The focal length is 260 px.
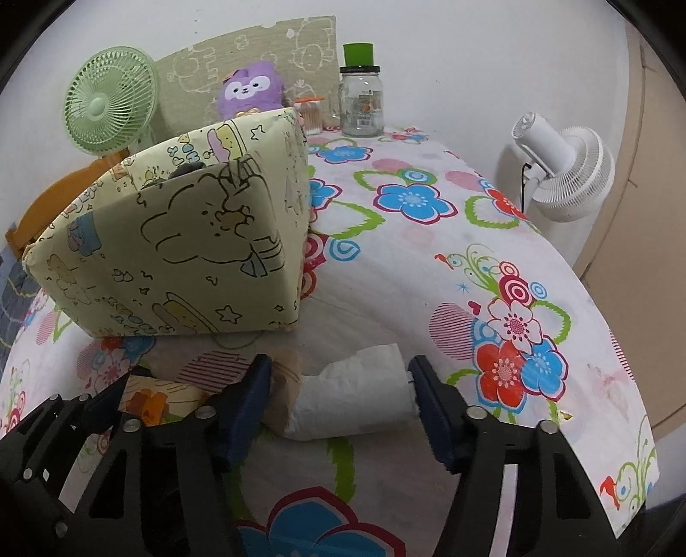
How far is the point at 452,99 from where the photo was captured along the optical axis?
473mm

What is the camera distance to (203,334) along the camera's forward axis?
0.495ft

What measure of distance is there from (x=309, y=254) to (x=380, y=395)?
125 mm

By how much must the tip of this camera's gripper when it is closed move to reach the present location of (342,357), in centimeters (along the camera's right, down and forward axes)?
(0.0, -0.3, 0.7)

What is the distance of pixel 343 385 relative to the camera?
0.105 m

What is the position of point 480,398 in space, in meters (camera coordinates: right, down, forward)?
(0.071, 0.053, 0.113)

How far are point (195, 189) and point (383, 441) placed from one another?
0.421 feet

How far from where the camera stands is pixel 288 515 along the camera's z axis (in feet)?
0.271

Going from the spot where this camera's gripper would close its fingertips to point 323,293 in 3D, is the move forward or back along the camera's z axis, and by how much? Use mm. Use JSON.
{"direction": "forward", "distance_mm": 39}

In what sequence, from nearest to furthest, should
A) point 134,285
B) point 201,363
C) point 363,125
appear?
point 134,285
point 201,363
point 363,125

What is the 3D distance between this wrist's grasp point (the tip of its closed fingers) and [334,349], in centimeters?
1.3

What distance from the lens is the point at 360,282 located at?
0.566 ft

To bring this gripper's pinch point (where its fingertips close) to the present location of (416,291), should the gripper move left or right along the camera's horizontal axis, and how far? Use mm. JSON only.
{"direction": "right", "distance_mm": 47}

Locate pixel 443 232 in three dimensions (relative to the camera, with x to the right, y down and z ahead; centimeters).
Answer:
(8.5, -5.1, 20.5)

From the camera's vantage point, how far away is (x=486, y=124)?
20.23 inches

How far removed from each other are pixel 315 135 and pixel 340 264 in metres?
0.399

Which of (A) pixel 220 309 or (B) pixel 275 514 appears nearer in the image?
(B) pixel 275 514

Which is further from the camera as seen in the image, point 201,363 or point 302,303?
point 302,303

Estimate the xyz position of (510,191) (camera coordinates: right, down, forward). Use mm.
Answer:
(536, -324, 663)

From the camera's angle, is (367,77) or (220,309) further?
(367,77)

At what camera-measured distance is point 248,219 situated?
0.297 ft

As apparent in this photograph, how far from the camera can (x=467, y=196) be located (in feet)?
0.820

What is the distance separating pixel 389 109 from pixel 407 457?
64.8cm

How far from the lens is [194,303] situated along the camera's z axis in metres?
0.121

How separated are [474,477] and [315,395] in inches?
2.84

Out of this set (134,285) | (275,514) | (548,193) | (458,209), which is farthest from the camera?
(548,193)

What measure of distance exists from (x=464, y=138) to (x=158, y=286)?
72.5 cm
